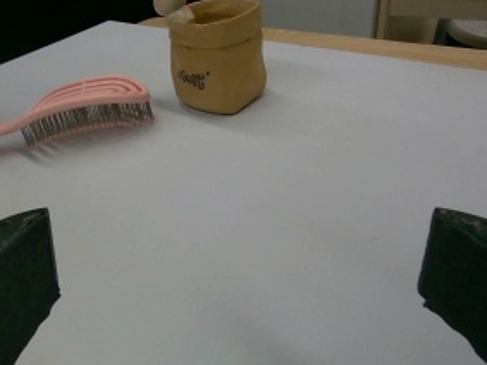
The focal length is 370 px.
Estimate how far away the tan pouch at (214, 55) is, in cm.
30.8
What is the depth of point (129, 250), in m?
0.217
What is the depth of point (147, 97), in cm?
32.3
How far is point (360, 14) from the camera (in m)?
1.305
